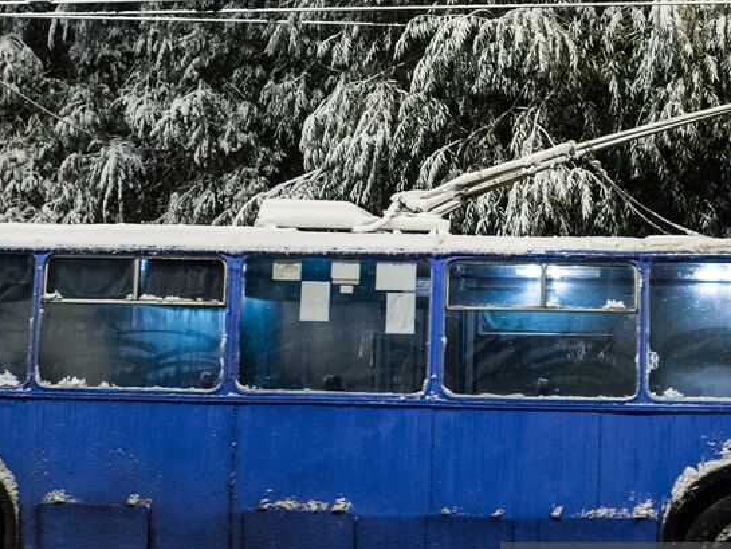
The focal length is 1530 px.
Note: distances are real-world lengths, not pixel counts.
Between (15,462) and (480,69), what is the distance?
27.4ft

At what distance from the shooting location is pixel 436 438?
11813mm

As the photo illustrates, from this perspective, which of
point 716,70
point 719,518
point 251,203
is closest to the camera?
point 719,518

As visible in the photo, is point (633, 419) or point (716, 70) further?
point (716, 70)

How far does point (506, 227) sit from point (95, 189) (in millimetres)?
6859

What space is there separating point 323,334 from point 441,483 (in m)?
1.50

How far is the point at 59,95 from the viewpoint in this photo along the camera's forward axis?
77.6 ft

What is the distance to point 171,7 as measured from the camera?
23318 mm

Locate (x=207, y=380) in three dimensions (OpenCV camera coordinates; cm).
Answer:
(-123, 83, 1221)

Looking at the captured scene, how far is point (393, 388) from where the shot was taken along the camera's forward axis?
12.0 meters

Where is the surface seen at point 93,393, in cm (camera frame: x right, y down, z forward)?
(-213, 93, 1232)

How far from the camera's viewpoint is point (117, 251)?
12.5 metres

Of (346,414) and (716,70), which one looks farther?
(716,70)

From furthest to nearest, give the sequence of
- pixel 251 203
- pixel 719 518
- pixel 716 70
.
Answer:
pixel 251 203
pixel 716 70
pixel 719 518

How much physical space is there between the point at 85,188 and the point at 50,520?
1044cm

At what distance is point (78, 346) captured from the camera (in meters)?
12.4

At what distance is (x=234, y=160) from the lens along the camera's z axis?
2228 cm

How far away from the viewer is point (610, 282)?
11.8 meters

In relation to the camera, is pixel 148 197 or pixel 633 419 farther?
pixel 148 197

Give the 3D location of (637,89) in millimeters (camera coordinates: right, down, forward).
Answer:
(3277, -2230, 18193)

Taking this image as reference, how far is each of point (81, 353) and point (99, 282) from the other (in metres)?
0.58

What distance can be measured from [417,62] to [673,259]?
8.40 metres

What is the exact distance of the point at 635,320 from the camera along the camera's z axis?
1171cm
